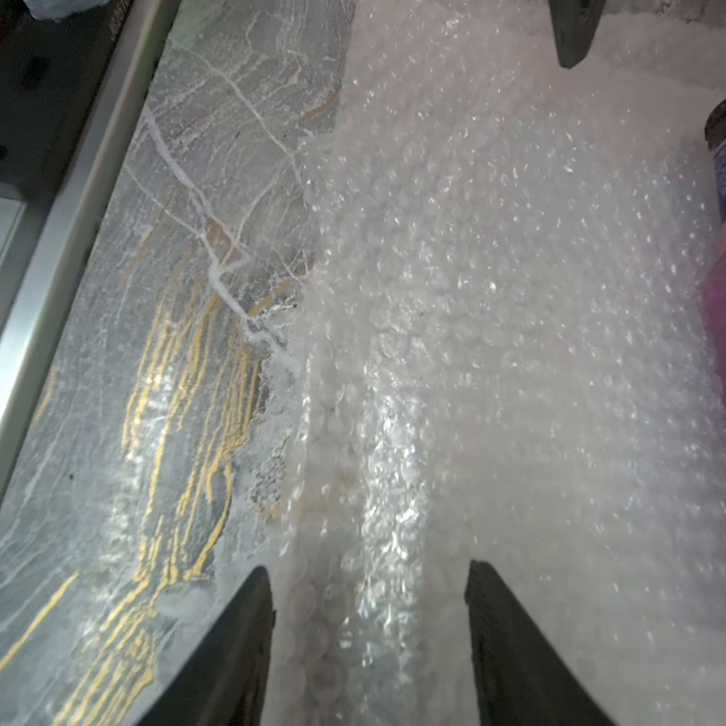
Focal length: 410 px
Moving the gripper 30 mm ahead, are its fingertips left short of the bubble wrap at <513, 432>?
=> yes
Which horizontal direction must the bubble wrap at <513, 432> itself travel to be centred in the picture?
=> left
